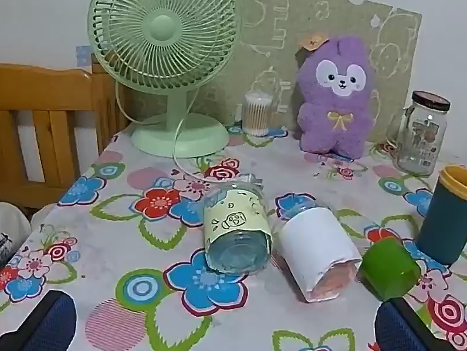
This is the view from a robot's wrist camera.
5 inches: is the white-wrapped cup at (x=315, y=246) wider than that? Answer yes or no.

no

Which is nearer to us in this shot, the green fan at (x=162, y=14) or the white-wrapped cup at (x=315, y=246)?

the white-wrapped cup

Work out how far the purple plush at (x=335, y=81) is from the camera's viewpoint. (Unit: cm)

58.1 centimeters

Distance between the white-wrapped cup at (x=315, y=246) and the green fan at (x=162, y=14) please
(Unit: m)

0.342 meters

